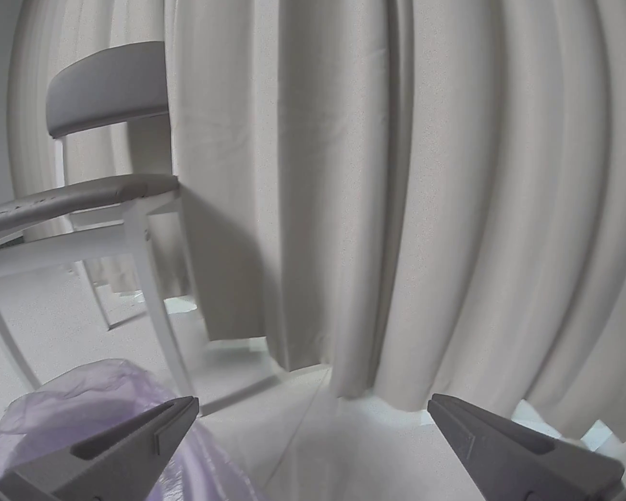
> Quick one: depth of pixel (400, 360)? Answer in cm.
About 38.0cm
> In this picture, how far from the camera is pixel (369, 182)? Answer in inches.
About 11.5in
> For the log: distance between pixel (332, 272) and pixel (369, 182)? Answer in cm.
About 17.9cm
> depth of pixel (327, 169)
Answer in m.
About 0.373m
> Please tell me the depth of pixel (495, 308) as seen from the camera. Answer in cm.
About 31.5cm
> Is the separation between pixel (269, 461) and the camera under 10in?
No
